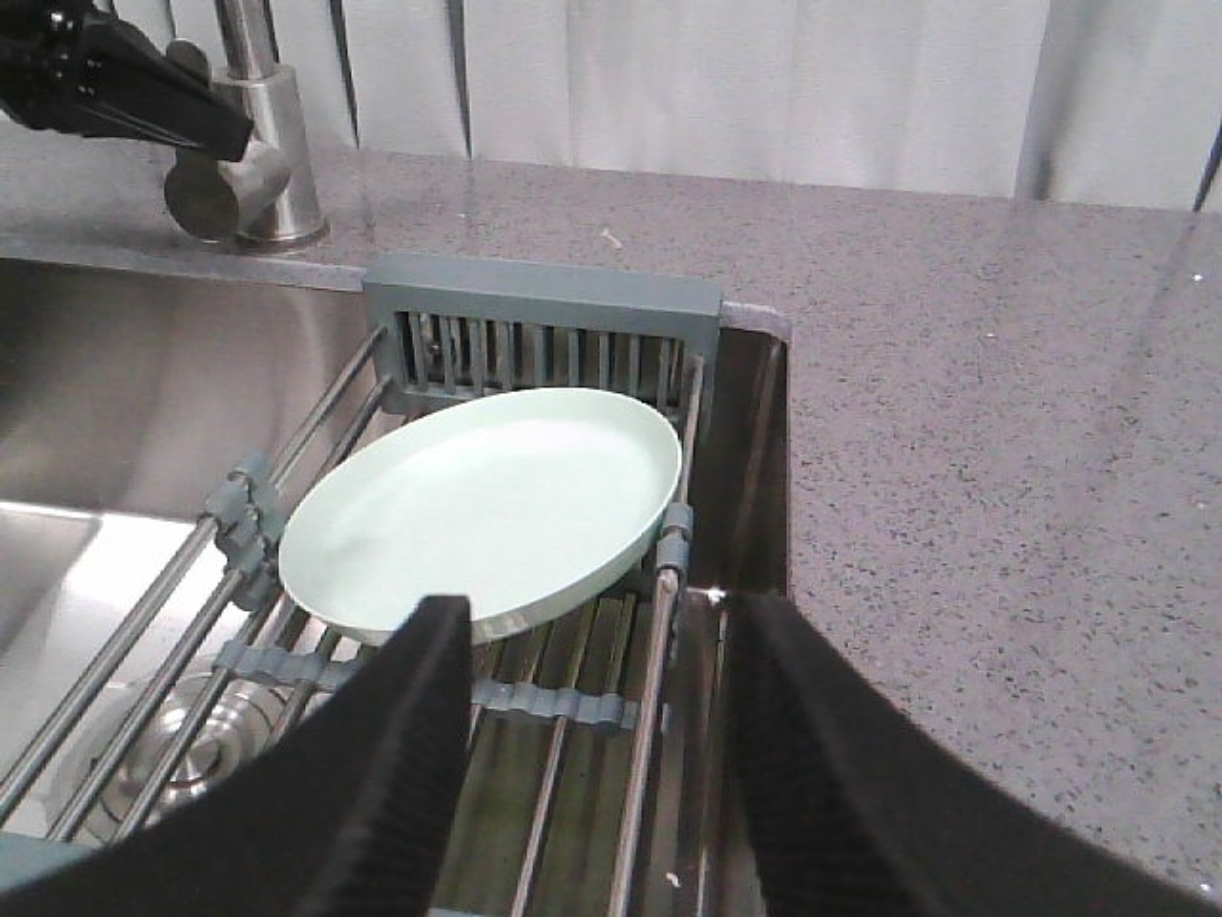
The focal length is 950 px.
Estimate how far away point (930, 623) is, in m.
0.318
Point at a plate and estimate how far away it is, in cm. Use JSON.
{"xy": [516, 501], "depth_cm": 44.8}
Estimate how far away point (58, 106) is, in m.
0.404
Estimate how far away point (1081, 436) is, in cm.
40.4
